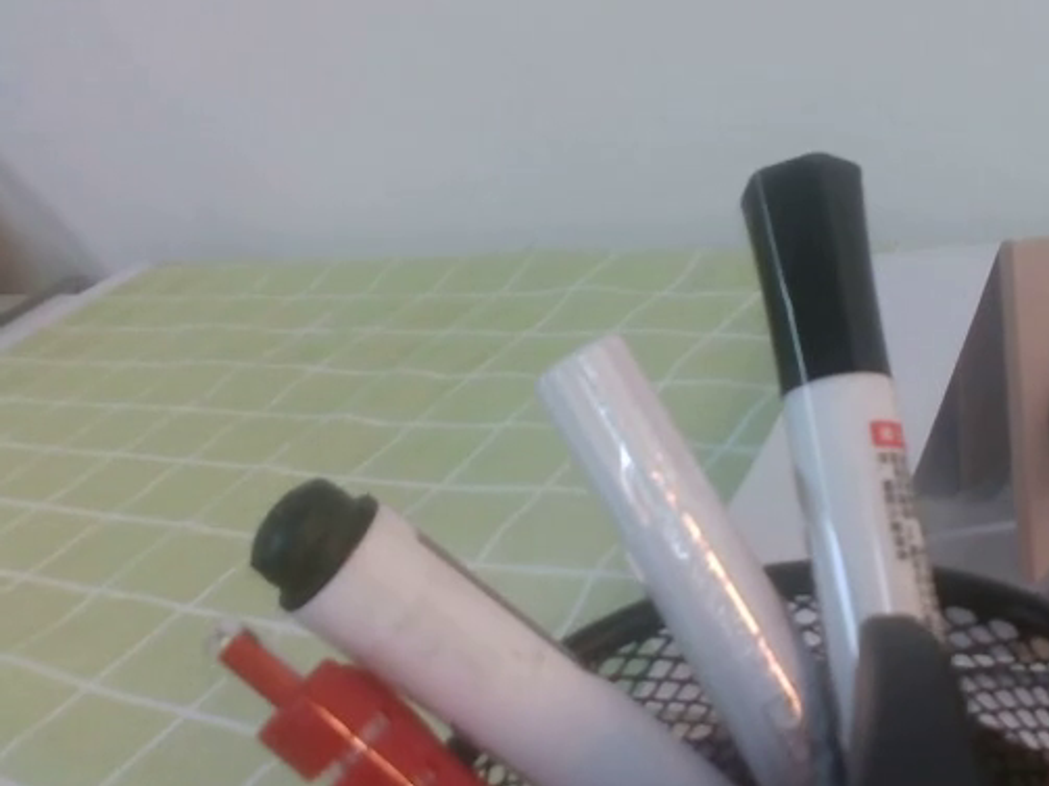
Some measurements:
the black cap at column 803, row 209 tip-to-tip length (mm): 28
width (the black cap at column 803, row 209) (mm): 14
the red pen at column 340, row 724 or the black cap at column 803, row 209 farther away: black cap
